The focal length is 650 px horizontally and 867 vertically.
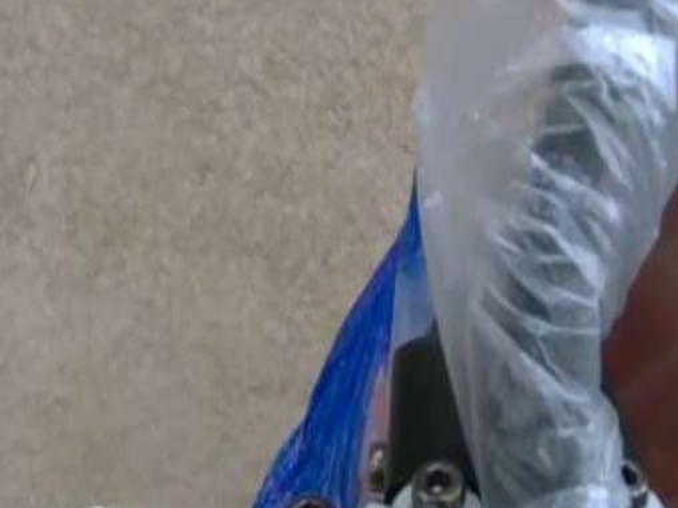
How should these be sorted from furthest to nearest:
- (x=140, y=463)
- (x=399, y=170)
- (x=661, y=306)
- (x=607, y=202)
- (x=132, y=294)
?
(x=399, y=170) > (x=132, y=294) > (x=140, y=463) > (x=661, y=306) > (x=607, y=202)

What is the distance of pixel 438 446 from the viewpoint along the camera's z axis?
4.03 inches

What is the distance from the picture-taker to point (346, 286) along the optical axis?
448 millimetres

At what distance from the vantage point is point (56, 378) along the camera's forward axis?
1.330ft

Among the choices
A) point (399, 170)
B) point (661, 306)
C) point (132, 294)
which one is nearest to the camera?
point (661, 306)

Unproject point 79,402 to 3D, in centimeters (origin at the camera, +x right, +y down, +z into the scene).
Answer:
(-14.9, 6.6, 40.1)

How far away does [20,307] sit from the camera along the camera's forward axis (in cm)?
42.0

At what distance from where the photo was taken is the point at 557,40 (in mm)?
95

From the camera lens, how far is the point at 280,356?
424 millimetres

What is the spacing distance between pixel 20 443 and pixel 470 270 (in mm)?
362

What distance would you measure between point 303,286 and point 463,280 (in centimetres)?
34.9

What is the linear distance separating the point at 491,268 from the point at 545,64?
24 mm

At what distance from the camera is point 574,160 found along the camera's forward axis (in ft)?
0.303

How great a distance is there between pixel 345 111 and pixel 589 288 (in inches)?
16.58

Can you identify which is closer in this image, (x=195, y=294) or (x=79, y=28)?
(x=195, y=294)

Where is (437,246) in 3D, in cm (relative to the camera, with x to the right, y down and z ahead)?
(1.6, -0.1, 10.5)

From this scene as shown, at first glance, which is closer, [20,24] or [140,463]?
[140,463]

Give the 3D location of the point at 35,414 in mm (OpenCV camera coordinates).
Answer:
(-172, 70, 396)

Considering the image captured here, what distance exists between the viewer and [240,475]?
39.3 cm

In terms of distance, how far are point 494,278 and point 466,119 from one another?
0.82 inches

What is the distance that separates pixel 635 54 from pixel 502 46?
20 millimetres

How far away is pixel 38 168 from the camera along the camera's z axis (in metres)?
0.457

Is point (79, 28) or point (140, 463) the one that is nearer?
point (140, 463)
